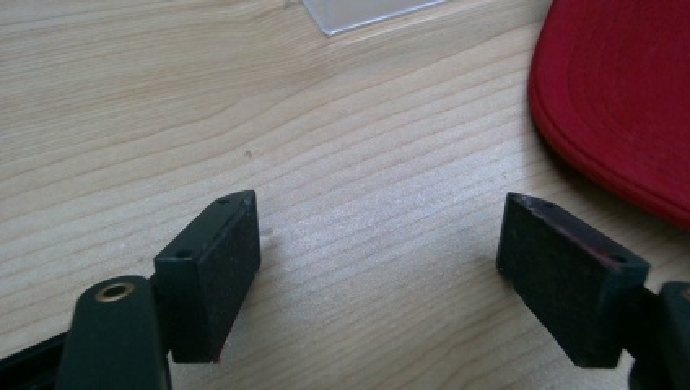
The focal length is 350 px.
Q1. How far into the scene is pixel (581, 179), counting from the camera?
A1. 17.3 centimeters

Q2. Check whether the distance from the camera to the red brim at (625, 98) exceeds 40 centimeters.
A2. no

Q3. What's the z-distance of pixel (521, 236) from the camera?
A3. 9.6 centimeters

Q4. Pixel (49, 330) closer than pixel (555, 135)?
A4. yes

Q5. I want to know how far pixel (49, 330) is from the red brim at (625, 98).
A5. 27.6 centimeters

